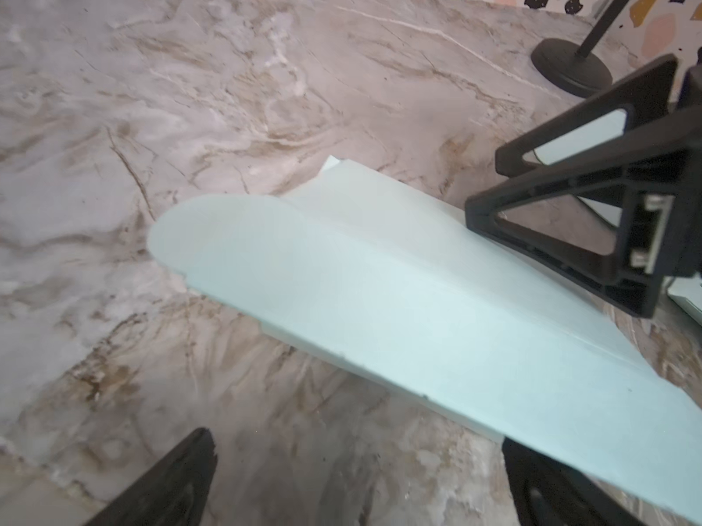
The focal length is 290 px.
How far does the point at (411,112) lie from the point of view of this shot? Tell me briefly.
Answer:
In camera coordinates, the point at (411,112) has a depth of 30.2 centimeters.
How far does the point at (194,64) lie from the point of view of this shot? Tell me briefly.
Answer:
In camera coordinates, the point at (194,64) has a depth of 27.0 centimeters.
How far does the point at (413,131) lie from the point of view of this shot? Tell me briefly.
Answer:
In camera coordinates, the point at (413,131) has a depth of 28.7 centimeters.
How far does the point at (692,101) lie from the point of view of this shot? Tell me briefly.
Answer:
In camera coordinates, the point at (692,101) has a depth of 11.0 centimeters.
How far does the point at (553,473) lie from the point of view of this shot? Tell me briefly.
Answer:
In camera coordinates, the point at (553,473) has a depth of 6.9 centimeters.
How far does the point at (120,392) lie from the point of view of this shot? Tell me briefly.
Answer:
In camera coordinates, the point at (120,392) has a depth of 13.9 centimeters.
